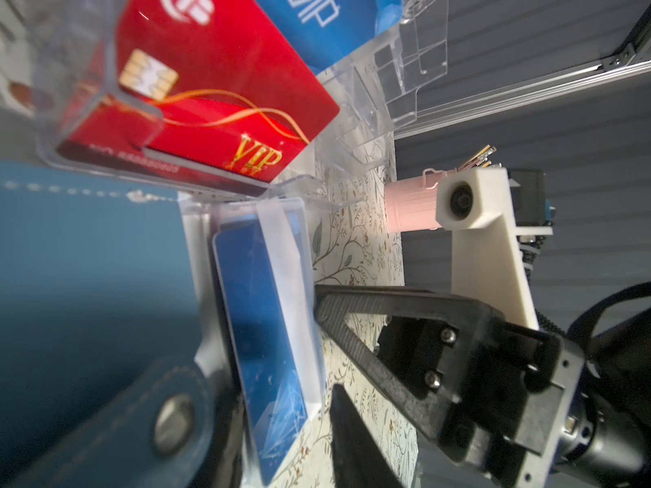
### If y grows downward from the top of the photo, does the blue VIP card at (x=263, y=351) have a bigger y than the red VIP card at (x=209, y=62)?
Yes.

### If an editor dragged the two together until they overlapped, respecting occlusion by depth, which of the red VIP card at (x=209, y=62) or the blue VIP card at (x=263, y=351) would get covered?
The blue VIP card.

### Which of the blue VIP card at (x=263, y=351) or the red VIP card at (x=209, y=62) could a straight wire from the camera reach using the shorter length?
The red VIP card.

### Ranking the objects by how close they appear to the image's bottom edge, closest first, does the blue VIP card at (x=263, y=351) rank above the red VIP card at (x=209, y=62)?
Yes.

